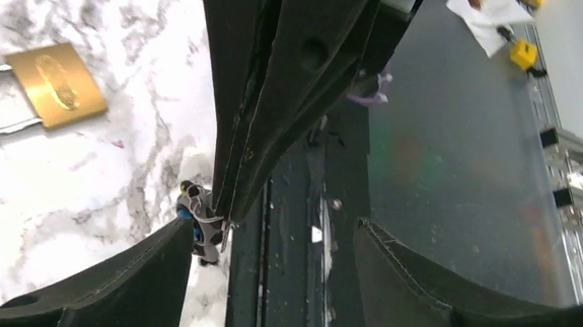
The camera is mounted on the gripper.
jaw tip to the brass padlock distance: 25.9 centimetres
